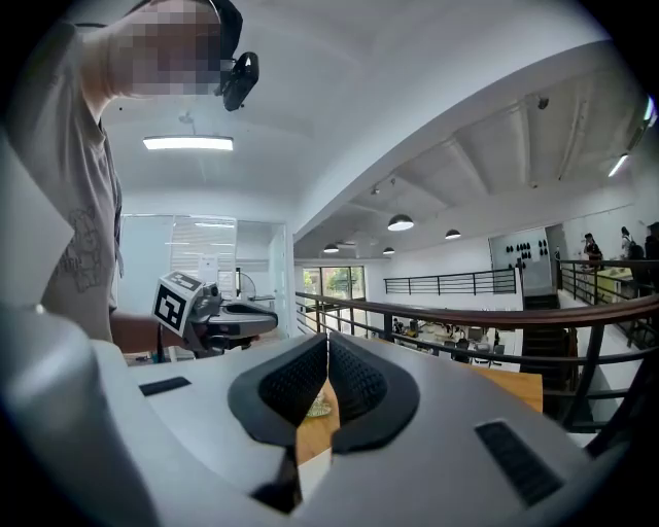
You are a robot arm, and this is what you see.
Between pixel x=290, y=202 and pixel x=349, y=291, the one that lies farther from the camera is pixel x=349, y=291.
A string stretched from pixel x=451, y=245 to pixel x=395, y=137 would measure 5.78 metres.
In this photo, of pixel x=284, y=188 and pixel x=302, y=129, the more distant one is pixel x=284, y=188.
